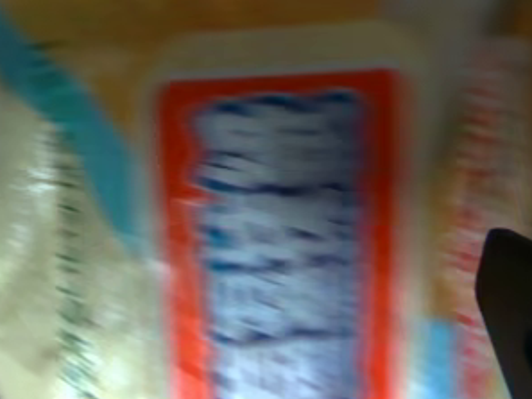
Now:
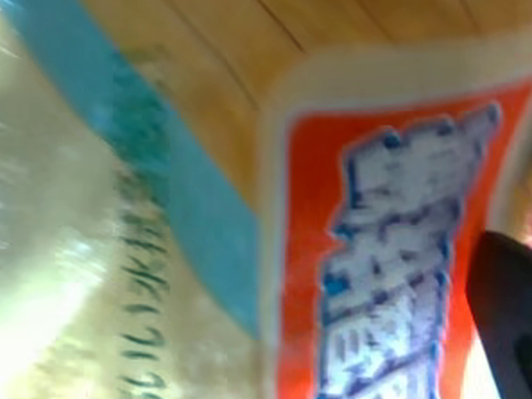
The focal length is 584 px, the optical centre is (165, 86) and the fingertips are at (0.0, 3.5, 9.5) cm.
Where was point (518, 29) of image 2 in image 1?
[344, 24]
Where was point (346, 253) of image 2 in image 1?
[216, 205]
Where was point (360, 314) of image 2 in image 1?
[247, 271]
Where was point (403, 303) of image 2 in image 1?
[300, 276]
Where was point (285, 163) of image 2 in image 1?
[154, 121]
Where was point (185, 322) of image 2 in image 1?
[93, 243]
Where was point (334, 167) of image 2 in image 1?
[190, 125]
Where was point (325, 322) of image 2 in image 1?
[208, 267]
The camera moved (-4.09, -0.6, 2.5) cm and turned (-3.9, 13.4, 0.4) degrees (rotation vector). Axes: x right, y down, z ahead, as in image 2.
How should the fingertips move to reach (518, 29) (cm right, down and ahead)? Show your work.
Match in image 1: (344, 24)
Lens distortion: small
With the camera's turn undone = (344, 24) rotated by (3.9, -13.4, -0.4) degrees = (203, -14)
Disparity in x = 203 − 518 = -315 px
Pixels from centre = 203 − 165 = 38 px
Depth = (focal length × move right − pixels from centre × move ahead) ÷ disparity = (584 × (-4.09) − 38 × 2.5) ÷ (-315) = (-2388.56 − 95) ÷ (-315) = -2483.56 ÷ (-315) = 7.9 cm
Right of the camera = (x − centre x) × depth ÷ focal length = (518 − 165) × 7.9 ÷ 584 = 4.8 cm
Down from the camera = (y − centre y) × depth ÷ focal length = (29 − 86) × 7.9 ÷ 584 = -0.8 cm
From the fingertips = (right, down, depth) − fingertips = (4.8, -0.8, 7.9) − (0.0, 3.5, 9.5) = (4.8, -4.3, -1.6) cm
Would the fingertips close on that exact spot? no
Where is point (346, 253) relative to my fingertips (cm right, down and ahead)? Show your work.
Match in image 1: (216, 205)
Lens distortion: small
With the camera's turn undone = (216, 205) rotated by (3.9, -13.4, -0.4) degrees = (80, 165)
Disparity in x = 80 − 346 = -266 px
Pixels from centre = 80 − 165 = -85 px
Depth = (focal length × move right − pixels from centre × move ahead) ÷ disparity = (584 × (-4.09) − (-85) × 2.5) ÷ (-266) = (-2388.56 − (-212.5)) ÷ (-266) = -2176.06 ÷ (-266) = 8.2 cm
Right of the camera = (x − centre x) × depth ÷ focal length = (346 − 165) × 8.2 ÷ 584 = 2.5 cm
Down from the camera = (y − centre y) × depth ÷ focal length = (253 − 86) × 8.2 ÷ 584 = 2.3 cm
From the fingertips = (right, down, depth) − fingertips = (2.5, 2.3, 8.2) − (0.0, 3.5, 9.5) = (2.5, -1.2, -1.3) cm
Would the fingertips close on that exact spot? maybe
